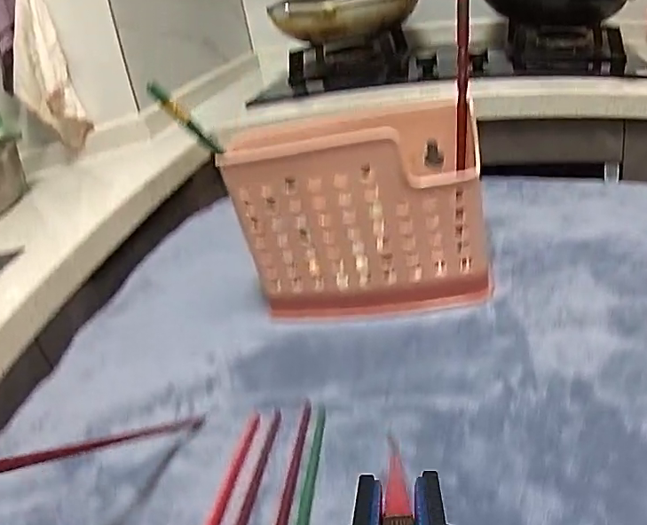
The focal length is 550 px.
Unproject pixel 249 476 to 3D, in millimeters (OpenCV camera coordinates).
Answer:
(-47, 127, 313)

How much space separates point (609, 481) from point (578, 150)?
2.274ft

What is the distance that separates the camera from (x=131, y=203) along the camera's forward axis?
718 mm

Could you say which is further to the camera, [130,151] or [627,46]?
[627,46]

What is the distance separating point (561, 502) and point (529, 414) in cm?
6.5

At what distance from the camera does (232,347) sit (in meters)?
0.44

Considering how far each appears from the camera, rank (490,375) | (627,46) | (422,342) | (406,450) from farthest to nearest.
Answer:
(627,46) → (422,342) → (490,375) → (406,450)

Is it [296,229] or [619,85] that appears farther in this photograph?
[619,85]

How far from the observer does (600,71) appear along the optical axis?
2.770 ft

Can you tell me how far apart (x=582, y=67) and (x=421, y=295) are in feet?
2.33

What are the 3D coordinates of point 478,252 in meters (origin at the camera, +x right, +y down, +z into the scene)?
(0.115, -0.009, 0.401)

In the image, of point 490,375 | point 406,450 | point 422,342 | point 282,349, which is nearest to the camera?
point 406,450

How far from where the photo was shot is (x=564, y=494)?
24.4 centimetres

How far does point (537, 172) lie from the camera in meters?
0.85

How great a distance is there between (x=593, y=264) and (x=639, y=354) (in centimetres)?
11.7

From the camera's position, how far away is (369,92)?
92.3cm

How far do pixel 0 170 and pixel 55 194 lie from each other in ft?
0.40

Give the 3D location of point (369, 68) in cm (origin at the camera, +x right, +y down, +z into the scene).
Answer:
(8.3, -39.9, 107.6)

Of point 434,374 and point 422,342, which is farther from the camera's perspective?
point 422,342

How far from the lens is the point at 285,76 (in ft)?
3.98

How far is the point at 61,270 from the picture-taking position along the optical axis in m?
0.58

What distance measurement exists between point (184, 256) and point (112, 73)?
0.53 metres

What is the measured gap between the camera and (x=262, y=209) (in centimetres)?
41.2
